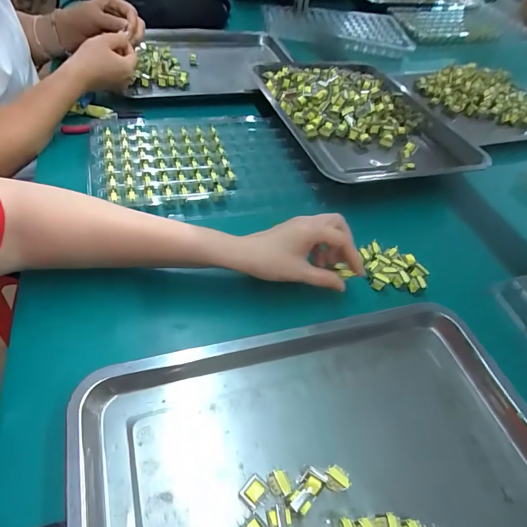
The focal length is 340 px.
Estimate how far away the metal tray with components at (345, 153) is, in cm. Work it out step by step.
Opposite edges: (254, 69), (490, 164)
Real size ≈ 42.3 cm
Size in pixels = √((490 - 254)² + (164 - 69)²) = 254 px
Depth = focal length × real size / size in pixels = 340 × 42.3 / 254 = 56.6 cm
